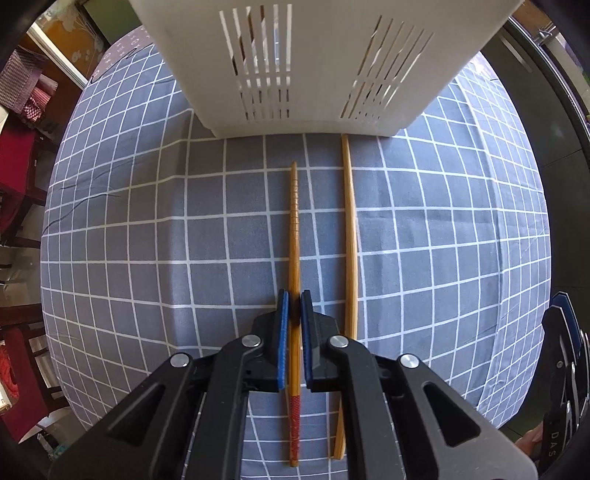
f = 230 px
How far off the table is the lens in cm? The camera is at 13.1 centimetres.
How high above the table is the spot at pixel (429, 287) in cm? Its height is 0.0 centimetres.
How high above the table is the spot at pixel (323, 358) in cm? Its height is 5.4 centimetres.
